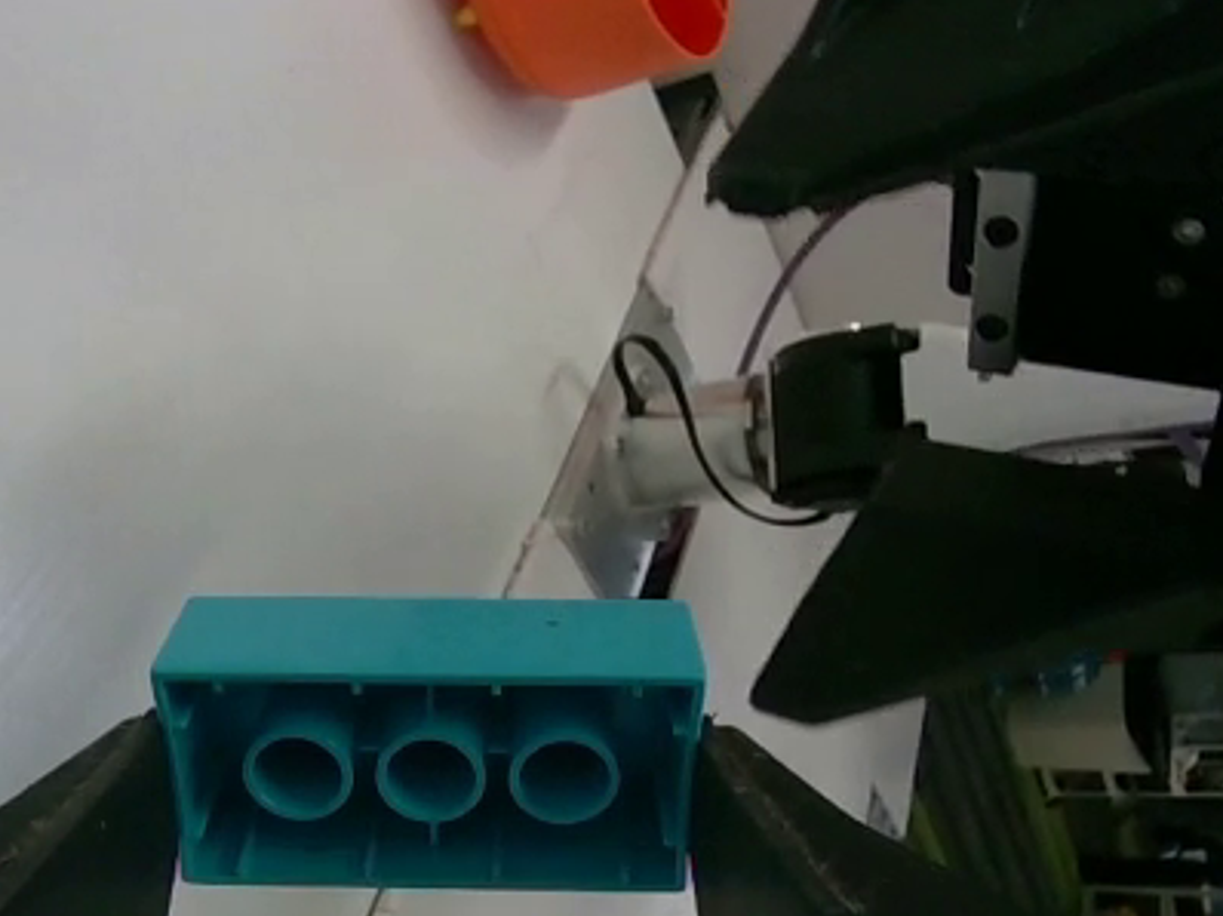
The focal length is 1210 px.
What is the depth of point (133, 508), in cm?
39.0
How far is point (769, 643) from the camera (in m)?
0.84
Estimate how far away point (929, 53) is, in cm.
14.2
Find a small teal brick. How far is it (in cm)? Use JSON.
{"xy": [357, 739], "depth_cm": 14.5}
